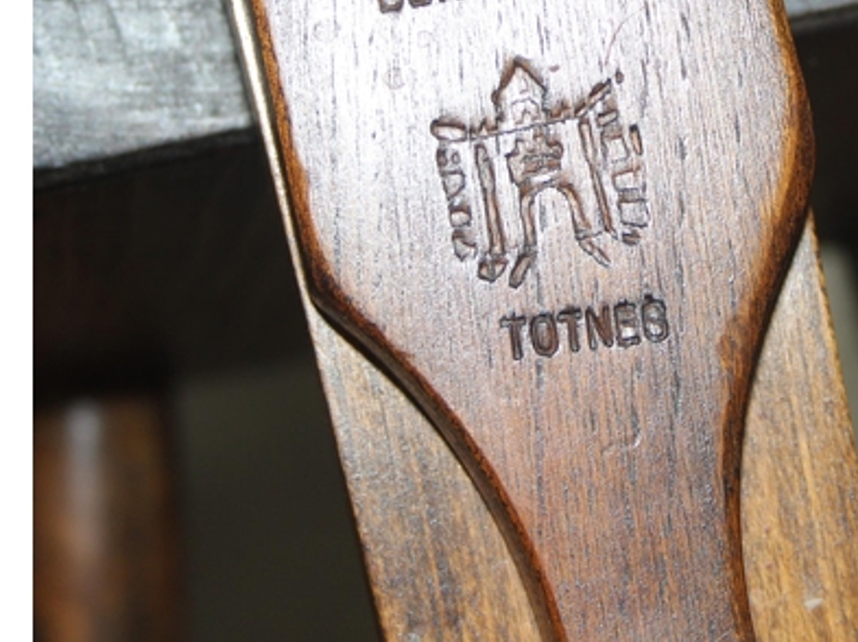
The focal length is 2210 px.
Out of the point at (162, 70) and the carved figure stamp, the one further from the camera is the point at (162, 70).
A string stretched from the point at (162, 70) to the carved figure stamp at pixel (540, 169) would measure 0.067 m.
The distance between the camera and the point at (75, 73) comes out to 0.254 m.
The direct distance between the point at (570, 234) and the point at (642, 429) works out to 0.019 m.
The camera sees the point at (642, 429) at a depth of 0.201 m.
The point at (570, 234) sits 0.204 m from the camera.
